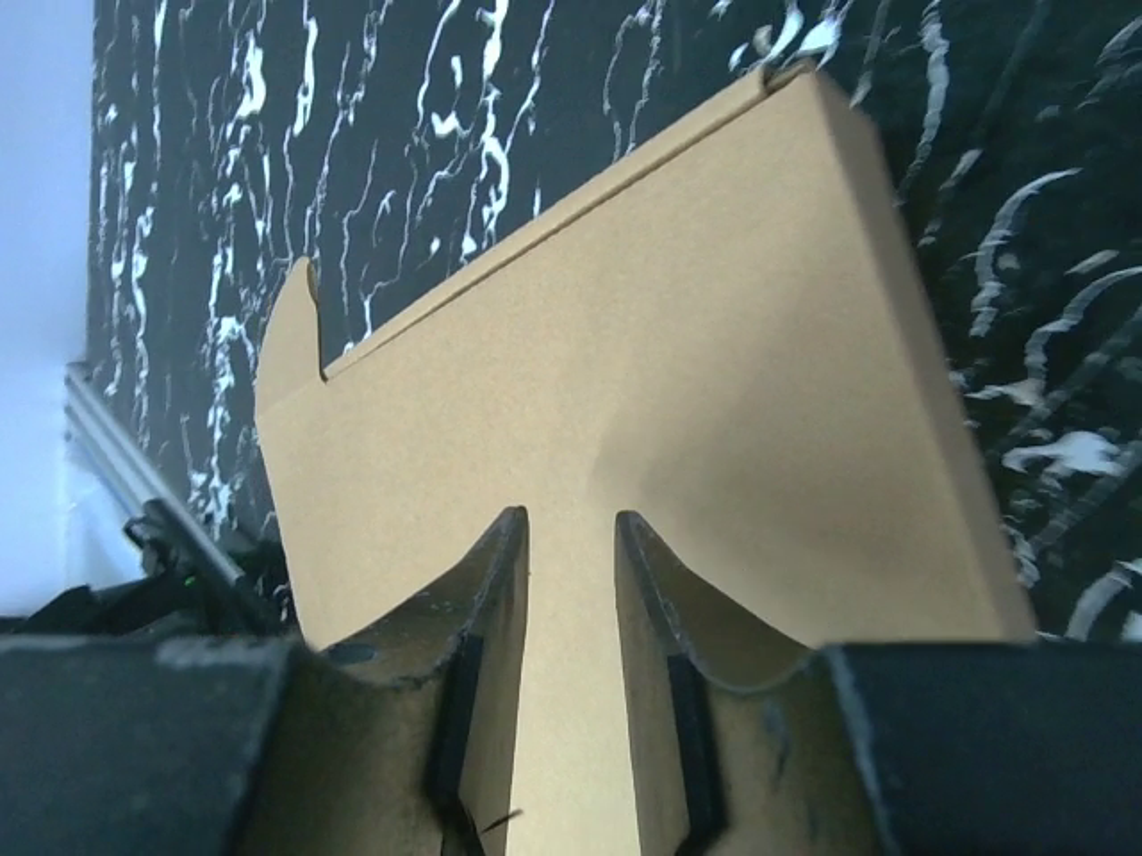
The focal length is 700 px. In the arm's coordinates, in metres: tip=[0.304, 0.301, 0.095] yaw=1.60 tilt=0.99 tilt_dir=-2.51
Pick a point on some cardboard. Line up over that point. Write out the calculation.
Cardboard: at (700, 348)
Going straight down, the gripper lands at: (754, 476)
Error right in the image ~ 0.023 m (measured parallel to the ground, though from here the point appears left of the landing spot)
Error up in the image ~ 0.037 m
Image right, in the arm's axes = (cos(yaw), sin(yaw)) = (cos(1.60), sin(1.60)) = (-0.029, 1.000)
Image up, in the arm's axes = (-sin(yaw), cos(yaw)) = (-1.000, -0.029)
Move = error right * image right + error up * image up = 0.023 * (-0.029, 1.000) + 0.037 * (-1.000, -0.029) = (-0.038, 0.022) m
Goal = tip + move = (0.304, 0.301) + (-0.038, 0.022) = (0.266, 0.323) m
Length of the move = sqrt((-0.038)**2 + 0.022**2) = 0.044 m
Already lined up (within 0.02 m)? 0.044 >= 0.02, so no
